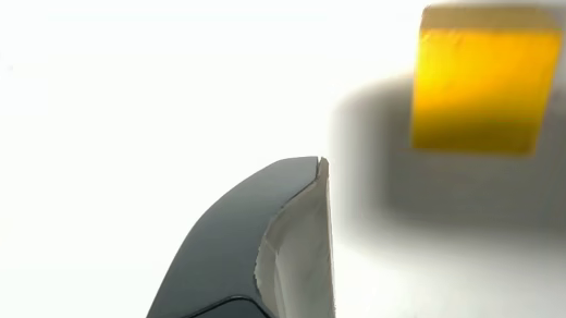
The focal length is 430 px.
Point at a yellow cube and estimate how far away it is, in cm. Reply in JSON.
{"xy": [487, 59], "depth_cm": 12.7}
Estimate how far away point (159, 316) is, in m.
0.073
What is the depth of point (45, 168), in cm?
24.6
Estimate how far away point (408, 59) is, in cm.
16.9
